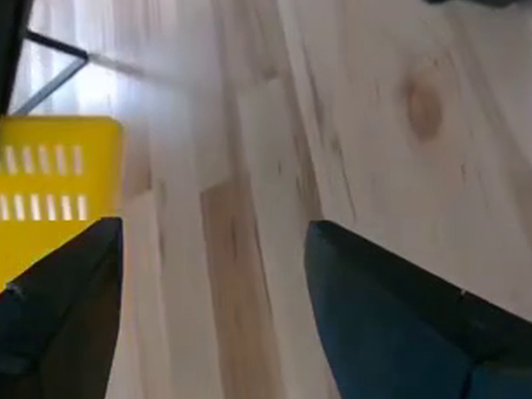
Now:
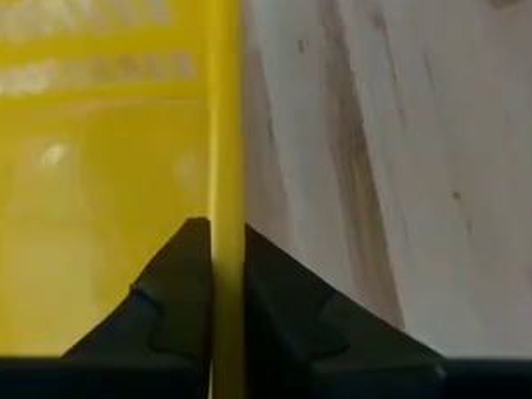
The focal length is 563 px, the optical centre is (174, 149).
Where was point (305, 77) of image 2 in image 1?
[284, 196]
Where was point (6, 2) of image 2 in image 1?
[39, 152]
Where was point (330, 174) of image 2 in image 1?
[303, 277]
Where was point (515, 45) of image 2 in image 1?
[435, 172]
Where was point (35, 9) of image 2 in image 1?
[58, 156]
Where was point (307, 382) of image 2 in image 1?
on the gripper
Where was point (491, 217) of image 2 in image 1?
hidden
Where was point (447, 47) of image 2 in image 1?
[387, 173]
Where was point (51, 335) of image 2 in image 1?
hidden
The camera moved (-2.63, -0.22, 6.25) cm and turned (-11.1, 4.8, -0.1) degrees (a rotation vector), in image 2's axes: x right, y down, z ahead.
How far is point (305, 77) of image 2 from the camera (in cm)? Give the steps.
In image 1: (284, 196)
Lens distortion: small
Corrected for the turn = (284, 196) rotated by (11.1, -4.8, 0.1) degrees = (236, 87)
Shift in x = 236 - 305 = -69 px
Pixels from centre = 236 - 174 = 62 px
Depth = (focal length · move right - pixels from centre · move ahead) / shift = (563 · (-2.63) - 62 · 6.25) / (-69) = (-1480.69 - 387.5) / (-69) = -1868.19 / (-69) = 27.1 cm
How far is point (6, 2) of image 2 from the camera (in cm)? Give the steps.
In image 1: (39, 152)
Lens distortion: small
Corrected for the turn = (39, 152) rotated by (11.1, -4.8, 0.1) degrees = (-15, 40)
Shift in y = 40 - 2 = 38 px
Pixels from centre = 40 - 149 = -109 px
Depth = (focal length · move down - pixels from centre · move ahead) / shift = (563 · (-0.22) - (-109) · 6.25) / 38 = (-123.86 - (-681.25)) / 38 = 557.39 / 38 = 14.7 cm
